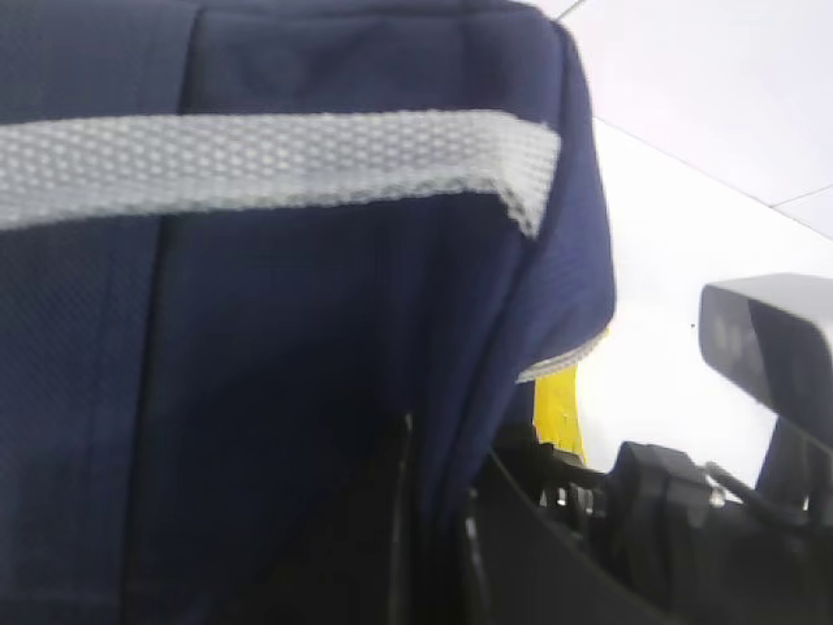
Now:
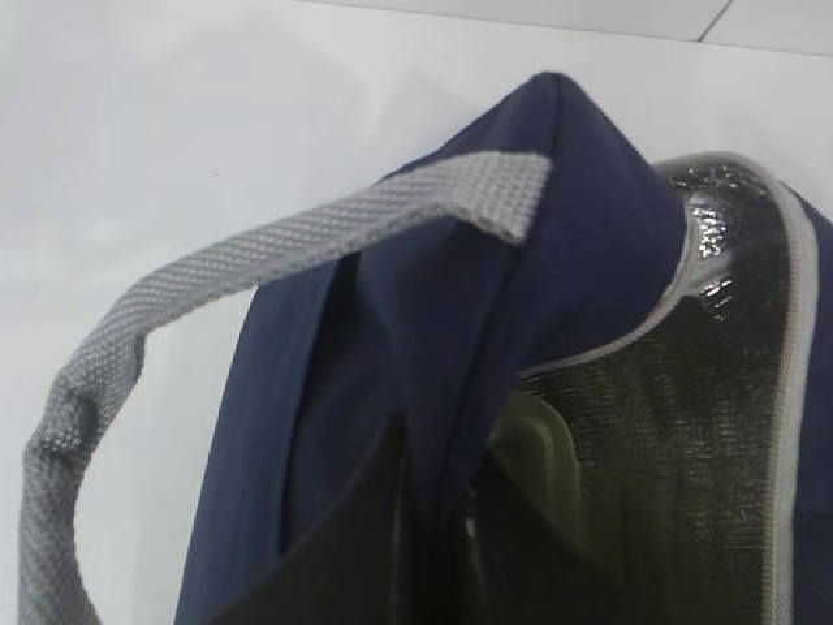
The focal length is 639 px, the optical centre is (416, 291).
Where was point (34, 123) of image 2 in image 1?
out of view
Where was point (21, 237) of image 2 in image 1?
out of view
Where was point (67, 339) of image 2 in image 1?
out of view
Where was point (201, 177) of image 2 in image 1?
out of view
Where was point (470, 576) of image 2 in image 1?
on the gripper
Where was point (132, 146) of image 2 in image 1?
out of view
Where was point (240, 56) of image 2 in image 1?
out of view
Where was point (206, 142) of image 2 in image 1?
out of view
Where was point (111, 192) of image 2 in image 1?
out of view
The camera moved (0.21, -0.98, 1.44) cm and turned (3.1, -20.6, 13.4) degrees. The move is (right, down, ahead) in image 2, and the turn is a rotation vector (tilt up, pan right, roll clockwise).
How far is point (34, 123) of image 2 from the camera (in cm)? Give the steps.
Match in image 1: out of view, so can't triangulate
Estimated depth ≈ 36.7 cm
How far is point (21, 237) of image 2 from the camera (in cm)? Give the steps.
Match in image 1: out of view, so can't triangulate
Estimated depth ≈ 33.4 cm
